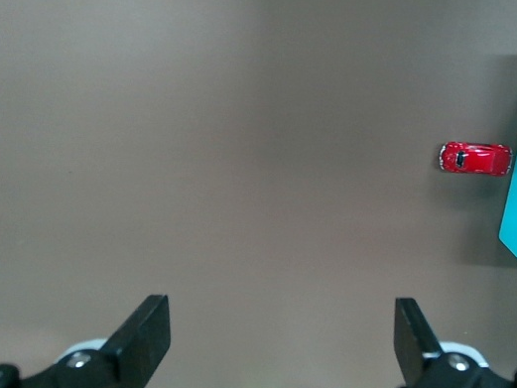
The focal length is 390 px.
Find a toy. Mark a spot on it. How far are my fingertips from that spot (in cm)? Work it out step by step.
Where the fingertips would meet: pixel (285, 306), depth ≈ 16.4 cm
Toy: pixel (474, 158), depth ≈ 56.8 cm
Forward = object depth - fingertip depth = 56.8 - 16.4 = 40.4 cm
Right of the fingertips ≈ 25.3 cm
Down from the fingertips ≈ -7.2 cm
Straight-line distance = sqrt(forward^2 + right^2 + down^2) = sqrt(40.4^2 + 25.3^2 + (-7.2)^2) = 48.2 cm
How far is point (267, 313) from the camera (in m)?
0.645
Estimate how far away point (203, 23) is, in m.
0.547
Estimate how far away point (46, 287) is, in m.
0.628
